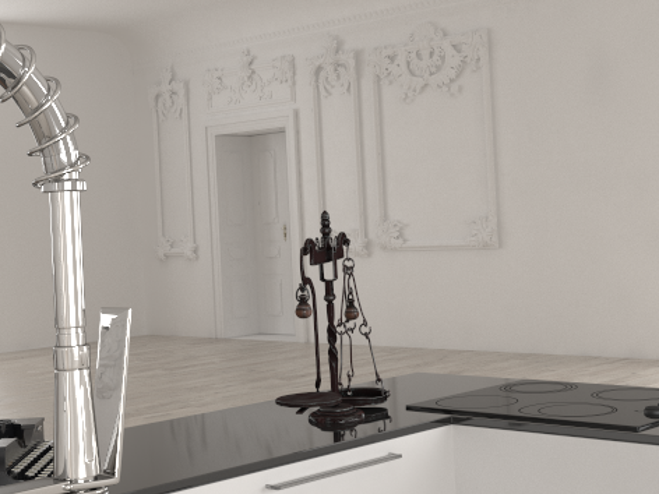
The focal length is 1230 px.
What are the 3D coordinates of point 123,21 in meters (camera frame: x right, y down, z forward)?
(-2.45, -2.68, 14.55)

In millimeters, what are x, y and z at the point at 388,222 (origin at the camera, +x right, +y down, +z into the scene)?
(612, -255, 12756)

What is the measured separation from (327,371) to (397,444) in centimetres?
829

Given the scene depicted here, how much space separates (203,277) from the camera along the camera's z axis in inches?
586

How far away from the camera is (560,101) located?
1130 centimetres

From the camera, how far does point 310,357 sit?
12145 millimetres

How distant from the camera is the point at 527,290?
1166 centimetres

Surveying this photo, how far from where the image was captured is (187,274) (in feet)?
49.5

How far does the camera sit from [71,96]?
14932mm

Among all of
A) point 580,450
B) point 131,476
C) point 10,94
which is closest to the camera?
point 10,94

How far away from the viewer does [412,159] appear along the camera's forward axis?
1253 centimetres

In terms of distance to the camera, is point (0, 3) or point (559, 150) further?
point (0, 3)

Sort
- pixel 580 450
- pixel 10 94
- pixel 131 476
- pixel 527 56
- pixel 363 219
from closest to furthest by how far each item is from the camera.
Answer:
pixel 10 94 → pixel 131 476 → pixel 580 450 → pixel 527 56 → pixel 363 219

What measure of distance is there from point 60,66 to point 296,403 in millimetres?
12843

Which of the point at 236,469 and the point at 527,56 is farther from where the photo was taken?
the point at 527,56

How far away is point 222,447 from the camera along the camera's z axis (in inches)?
102

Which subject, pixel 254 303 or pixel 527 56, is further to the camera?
pixel 254 303

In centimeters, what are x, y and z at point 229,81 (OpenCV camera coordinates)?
(-117, -194, 1438)

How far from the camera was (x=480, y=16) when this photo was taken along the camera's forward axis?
1185cm

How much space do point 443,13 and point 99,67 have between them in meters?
5.04

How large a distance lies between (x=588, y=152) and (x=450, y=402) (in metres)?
8.46

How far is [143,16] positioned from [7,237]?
9.90ft

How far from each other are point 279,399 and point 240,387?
7.60m
